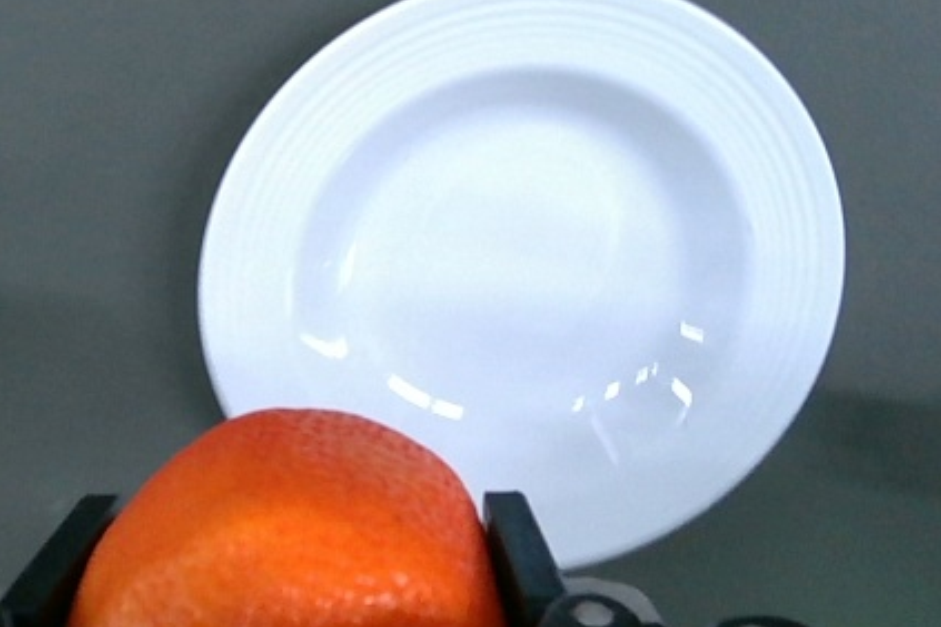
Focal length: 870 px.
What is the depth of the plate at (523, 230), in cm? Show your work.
Actual size ~ 21.4 cm
Edge pixels: (257, 118), (817, 370)
Apparent size = sqrt((817 - 257)**2 + (370 - 118)**2) = 614 px
Depth = focal length * actual size / apparent size = 870 * 21.4 / 614 = 30.3 cm
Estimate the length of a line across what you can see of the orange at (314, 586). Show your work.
Actual size ~ 5.9 cm
Edge pixels: (81, 586), (494, 586)
Apparent size = 494 - 81 = 413 px
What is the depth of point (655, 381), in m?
0.320
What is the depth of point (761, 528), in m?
0.367
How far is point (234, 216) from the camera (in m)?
0.280
